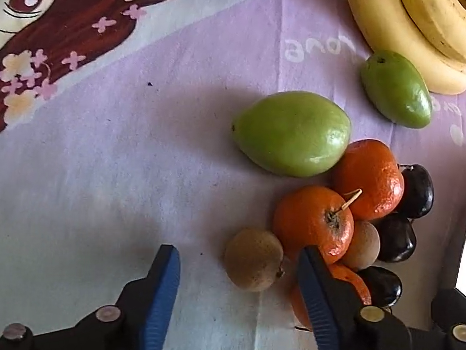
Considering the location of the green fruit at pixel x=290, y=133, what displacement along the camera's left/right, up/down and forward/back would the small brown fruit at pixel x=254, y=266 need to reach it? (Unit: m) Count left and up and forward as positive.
(-0.015, 0.054, 0.006)
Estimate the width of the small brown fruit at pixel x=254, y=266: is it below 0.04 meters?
Yes
